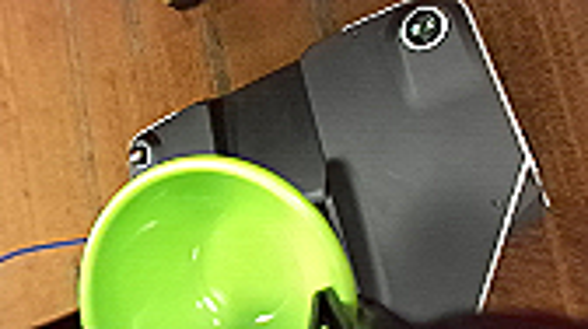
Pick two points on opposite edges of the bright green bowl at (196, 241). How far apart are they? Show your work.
Actual span ≈ 11.2 cm
Edge pixels: (89, 241), (334, 241)
Span in pixels = 334 − 89 = 245 px
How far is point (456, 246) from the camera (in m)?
0.402
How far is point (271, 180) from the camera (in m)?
0.130
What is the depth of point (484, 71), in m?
0.394
